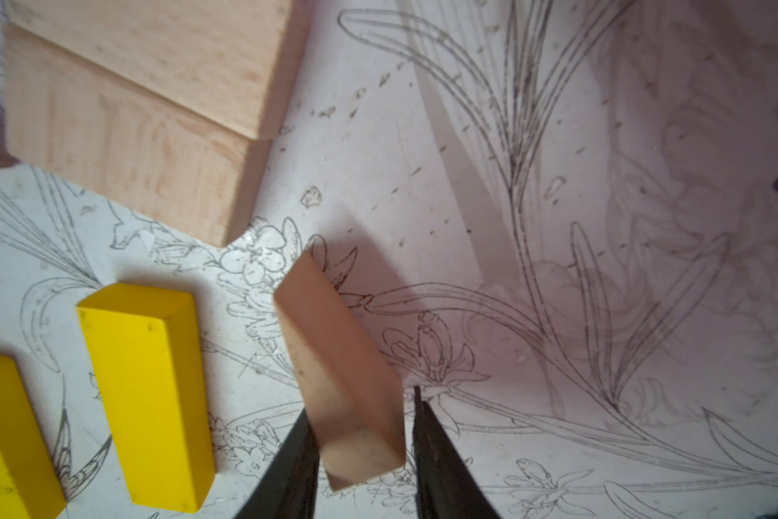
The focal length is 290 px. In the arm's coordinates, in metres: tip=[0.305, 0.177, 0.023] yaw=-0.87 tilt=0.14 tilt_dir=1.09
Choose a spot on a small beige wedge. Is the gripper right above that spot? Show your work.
Small beige wedge: at (344, 382)
Going straight down, the gripper lands at: (367, 420)
Gap right in the image: about -0.006 m
Gap up in the image: about 0.026 m
Image right, in the arm's axes = (cos(yaw), sin(yaw)) = (cos(-0.87), sin(-0.87)) = (0.645, -0.764)
Image up, in the arm's axes = (-sin(yaw), cos(yaw)) = (0.764, 0.645)
Move = gap right * image right + gap up * image up = -0.006 * (0.645, -0.764) + 0.026 * (0.764, 0.645) = (0.016, 0.021) m
New position = tip + move = (0.305, 0.177) + (0.016, 0.021) = (0.321, 0.198) m
Distance to move = sqrt(0.016^2 + 0.021^2) = 0.026 m
Lined up (within 0.02 m)? 0.026 >= 0.02, so no
